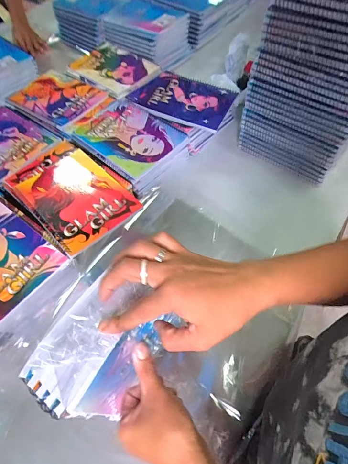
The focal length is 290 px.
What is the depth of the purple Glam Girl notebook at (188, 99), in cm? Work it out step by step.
Edge pixels: (131, 92), (223, 121)
Physical size ≈ 21.8 cm
Size in the image = √((223 - 131)² + (121 - 92)²) = 96 px
Depth = focal length × physical size / size in the image = 290 × 21.8 / 96 = 65.9 cm
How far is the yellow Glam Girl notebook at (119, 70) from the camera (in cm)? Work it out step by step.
Edge pixels: (67, 69), (160, 71)
Physical size ≈ 23.7 cm
Size in the image = √((160 - 67)² + (71 - 69)²) = 93 px
Depth = focal length × physical size / size in the image = 290 × 23.7 / 93 = 73.9 cm
